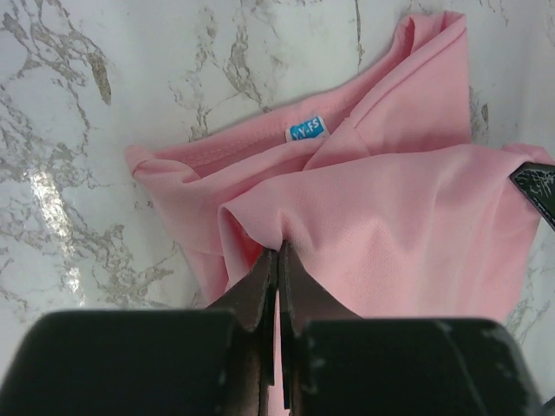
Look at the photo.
### What's the distance to the blue neck label seen at column 305, row 130 from the camera position, in inches? Format: JSON
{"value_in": 7.3}

### What's the camera's distance to the point at column 503, row 146, in inches? Format: JSON
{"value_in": 10.5}

### What's the camera's distance to the point at column 384, row 246, in inches? Format: JSON
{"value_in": 6.5}

### Find the depth of the point at column 267, row 55. In inches, please. Format: JSON
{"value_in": 6.8}

